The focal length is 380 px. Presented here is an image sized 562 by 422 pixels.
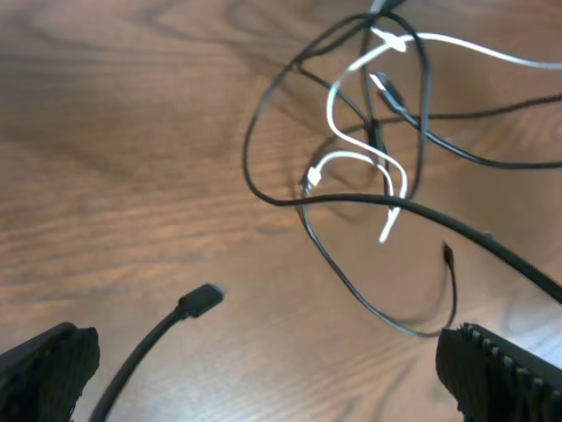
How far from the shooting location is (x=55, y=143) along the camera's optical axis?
31.6cm

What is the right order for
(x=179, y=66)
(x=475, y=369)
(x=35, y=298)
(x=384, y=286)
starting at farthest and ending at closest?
1. (x=384, y=286)
2. (x=179, y=66)
3. (x=35, y=298)
4. (x=475, y=369)

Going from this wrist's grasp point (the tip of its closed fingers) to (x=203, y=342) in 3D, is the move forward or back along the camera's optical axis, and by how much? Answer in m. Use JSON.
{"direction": "forward", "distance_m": 0.234}

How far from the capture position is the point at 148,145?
0.350m

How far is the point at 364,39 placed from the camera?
50.8cm

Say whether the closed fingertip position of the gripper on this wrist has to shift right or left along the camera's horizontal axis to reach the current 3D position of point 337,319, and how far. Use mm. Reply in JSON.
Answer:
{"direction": "right", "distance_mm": 61}

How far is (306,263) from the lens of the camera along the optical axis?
39.0 cm

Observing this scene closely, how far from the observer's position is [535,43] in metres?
0.694

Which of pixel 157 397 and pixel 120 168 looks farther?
pixel 120 168

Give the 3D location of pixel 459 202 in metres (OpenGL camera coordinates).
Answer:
(0.236, 0.012, -0.509)

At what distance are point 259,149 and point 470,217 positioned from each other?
305 millimetres

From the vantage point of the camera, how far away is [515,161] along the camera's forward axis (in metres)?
0.584

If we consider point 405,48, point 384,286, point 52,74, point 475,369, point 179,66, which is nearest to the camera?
point 475,369

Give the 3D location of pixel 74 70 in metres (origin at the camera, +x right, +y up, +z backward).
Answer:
(-0.187, 0.127, -0.337)

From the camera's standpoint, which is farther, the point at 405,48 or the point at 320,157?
the point at 405,48

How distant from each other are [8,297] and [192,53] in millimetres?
279

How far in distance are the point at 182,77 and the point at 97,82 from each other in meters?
0.080

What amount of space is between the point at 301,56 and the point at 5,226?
1.151ft

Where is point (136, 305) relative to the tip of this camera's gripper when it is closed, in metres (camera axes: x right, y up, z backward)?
(-0.117, -0.045, -0.218)

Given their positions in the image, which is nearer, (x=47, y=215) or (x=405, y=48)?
(x=47, y=215)

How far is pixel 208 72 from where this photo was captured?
395mm

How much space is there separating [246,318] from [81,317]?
0.454 feet

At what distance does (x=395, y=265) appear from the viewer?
1.440 feet

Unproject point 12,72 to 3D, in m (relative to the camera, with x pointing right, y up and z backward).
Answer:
(-0.229, 0.118, -0.314)

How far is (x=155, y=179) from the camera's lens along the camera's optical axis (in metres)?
0.345

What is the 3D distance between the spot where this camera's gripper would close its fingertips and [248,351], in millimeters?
267

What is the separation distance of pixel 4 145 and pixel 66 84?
0.246 feet
